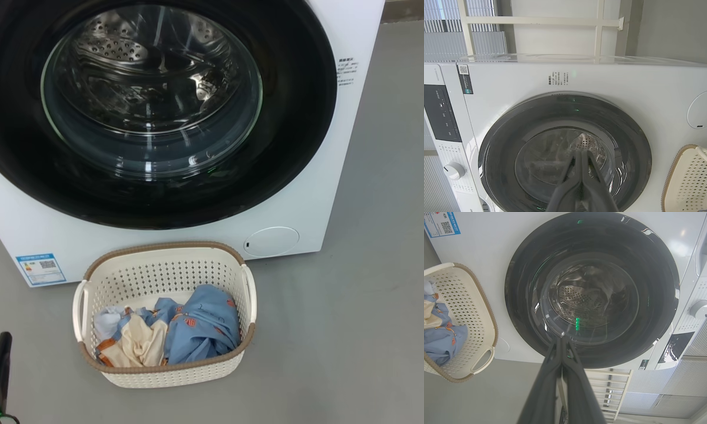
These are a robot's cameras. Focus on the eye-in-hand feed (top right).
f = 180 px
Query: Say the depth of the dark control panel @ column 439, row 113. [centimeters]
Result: 42.4 centimeters.
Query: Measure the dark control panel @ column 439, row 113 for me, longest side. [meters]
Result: 0.143 meters.
